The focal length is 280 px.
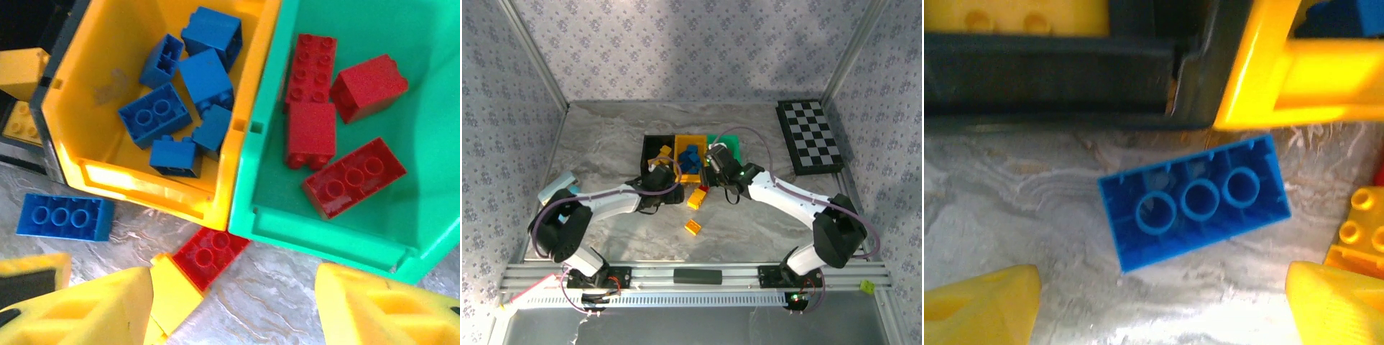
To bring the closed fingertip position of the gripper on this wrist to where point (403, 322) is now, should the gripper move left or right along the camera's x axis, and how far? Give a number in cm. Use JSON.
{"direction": "right", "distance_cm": 3.5}

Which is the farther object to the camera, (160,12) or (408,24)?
(160,12)

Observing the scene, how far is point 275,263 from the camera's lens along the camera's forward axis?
0.686 ft

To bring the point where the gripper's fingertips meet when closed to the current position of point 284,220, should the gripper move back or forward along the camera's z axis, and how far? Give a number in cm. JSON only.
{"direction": "forward", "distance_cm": 7.7}

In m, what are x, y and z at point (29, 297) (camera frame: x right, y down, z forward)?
(-0.102, 0.063, 0.141)

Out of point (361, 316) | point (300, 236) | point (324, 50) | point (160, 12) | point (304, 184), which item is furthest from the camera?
point (160, 12)

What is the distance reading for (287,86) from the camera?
0.719 ft

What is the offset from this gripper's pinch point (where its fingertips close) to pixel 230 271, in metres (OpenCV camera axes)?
(-0.002, 0.039, 0.117)

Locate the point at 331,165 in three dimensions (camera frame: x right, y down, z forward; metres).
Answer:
(0.070, -0.005, 0.195)

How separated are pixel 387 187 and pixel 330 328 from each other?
160 millimetres

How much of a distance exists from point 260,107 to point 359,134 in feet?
0.364

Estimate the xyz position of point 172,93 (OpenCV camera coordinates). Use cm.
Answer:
(-4.7, -6.4, 22.6)

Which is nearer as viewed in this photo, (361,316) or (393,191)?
(361,316)

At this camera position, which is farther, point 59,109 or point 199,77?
point 199,77

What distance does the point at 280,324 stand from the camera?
0.199 meters

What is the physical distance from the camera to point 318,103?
0.208 meters

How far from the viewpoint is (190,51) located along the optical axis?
0.774 feet

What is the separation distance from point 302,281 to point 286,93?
143mm

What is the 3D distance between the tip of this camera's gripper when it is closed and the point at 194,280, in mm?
107

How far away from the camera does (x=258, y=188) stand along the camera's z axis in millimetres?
217

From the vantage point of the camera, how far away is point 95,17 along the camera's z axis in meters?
0.177

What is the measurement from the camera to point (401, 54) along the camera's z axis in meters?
0.213

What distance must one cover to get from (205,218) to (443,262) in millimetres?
172

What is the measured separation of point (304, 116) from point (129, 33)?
0.145 m

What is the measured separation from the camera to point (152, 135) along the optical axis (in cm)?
21.6

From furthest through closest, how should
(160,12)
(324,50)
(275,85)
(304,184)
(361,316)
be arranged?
(160,12), (324,50), (304,184), (275,85), (361,316)

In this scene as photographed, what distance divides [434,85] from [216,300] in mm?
213
